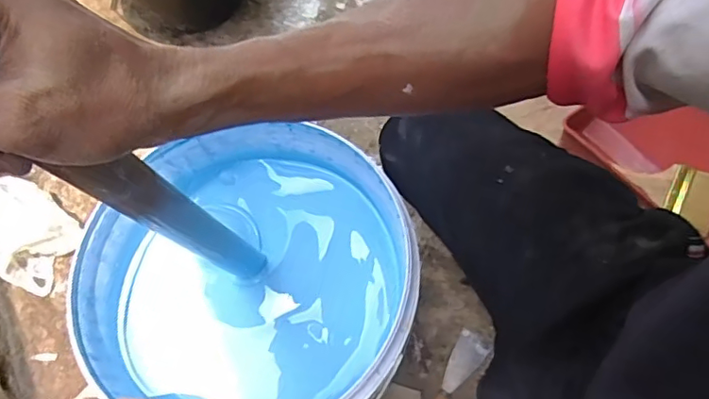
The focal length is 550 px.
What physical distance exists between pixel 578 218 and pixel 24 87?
490 mm

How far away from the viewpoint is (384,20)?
0.288 meters

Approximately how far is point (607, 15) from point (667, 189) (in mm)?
689

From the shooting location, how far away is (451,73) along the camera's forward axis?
0.304m

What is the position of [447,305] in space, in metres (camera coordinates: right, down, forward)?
(0.141, 0.159, 0.833)

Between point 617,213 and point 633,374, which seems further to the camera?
point 617,213

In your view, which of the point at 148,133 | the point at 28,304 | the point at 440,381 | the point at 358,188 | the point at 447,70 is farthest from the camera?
the point at 28,304

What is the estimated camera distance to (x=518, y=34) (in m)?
0.300

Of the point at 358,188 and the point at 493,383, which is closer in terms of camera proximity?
the point at 493,383

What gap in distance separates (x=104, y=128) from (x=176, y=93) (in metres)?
0.033

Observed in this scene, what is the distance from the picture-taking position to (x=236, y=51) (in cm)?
25.7

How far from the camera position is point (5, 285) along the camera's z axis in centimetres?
89.5

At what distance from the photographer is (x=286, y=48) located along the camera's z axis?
0.266 m

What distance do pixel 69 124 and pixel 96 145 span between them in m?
0.017

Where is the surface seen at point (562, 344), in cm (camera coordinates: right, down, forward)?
(20.0, 14.0, 53.0)

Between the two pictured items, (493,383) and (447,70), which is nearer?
(447,70)

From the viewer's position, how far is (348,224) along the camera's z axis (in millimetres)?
604

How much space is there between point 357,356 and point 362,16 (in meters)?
0.377

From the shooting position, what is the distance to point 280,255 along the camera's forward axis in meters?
0.611

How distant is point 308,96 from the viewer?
0.931 feet

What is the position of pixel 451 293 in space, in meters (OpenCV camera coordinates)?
(0.148, 0.143, 0.837)

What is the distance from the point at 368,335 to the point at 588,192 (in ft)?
0.895

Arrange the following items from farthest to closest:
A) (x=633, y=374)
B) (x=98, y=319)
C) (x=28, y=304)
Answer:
(x=28, y=304) → (x=98, y=319) → (x=633, y=374)
